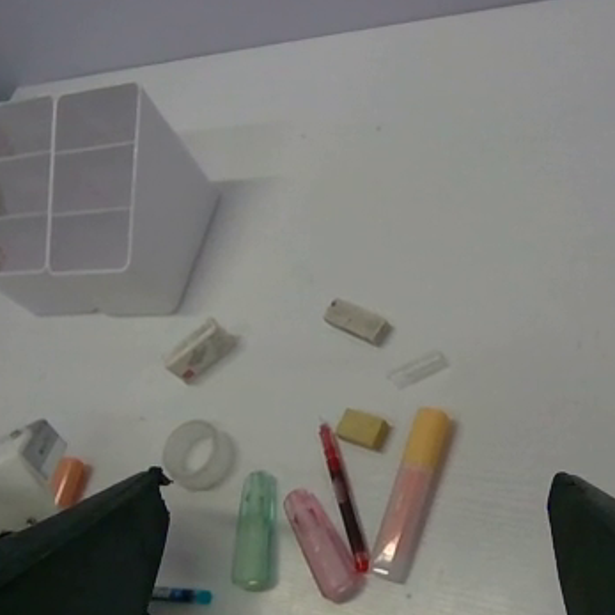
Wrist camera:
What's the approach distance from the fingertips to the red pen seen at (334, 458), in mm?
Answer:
207
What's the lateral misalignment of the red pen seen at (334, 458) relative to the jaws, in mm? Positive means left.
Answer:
30
